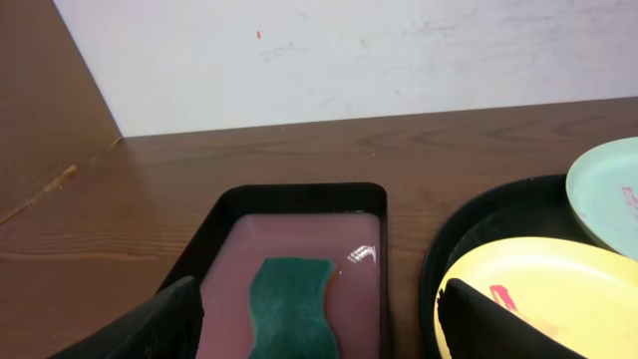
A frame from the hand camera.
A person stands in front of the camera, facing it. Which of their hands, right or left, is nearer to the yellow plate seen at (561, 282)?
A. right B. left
B
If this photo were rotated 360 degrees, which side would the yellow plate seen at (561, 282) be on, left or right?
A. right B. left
A
